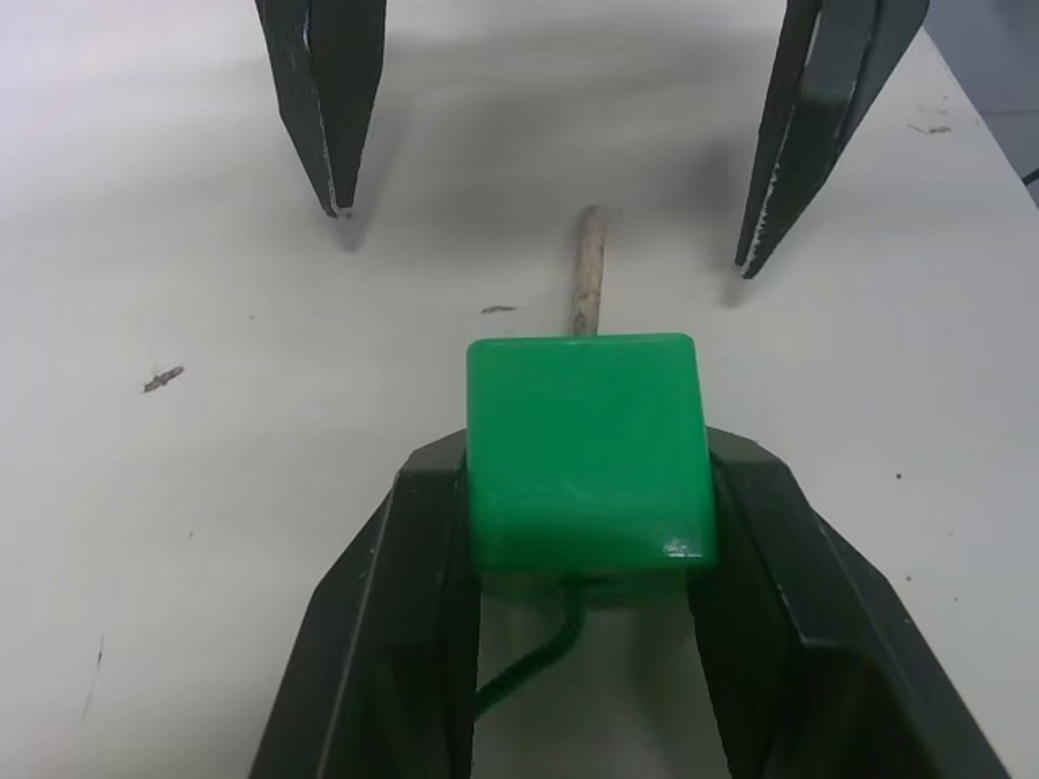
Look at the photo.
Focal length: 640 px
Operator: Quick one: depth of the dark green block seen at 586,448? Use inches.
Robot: Around 2.9 in.
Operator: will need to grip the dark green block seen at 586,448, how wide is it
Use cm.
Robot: About 2.8 cm.
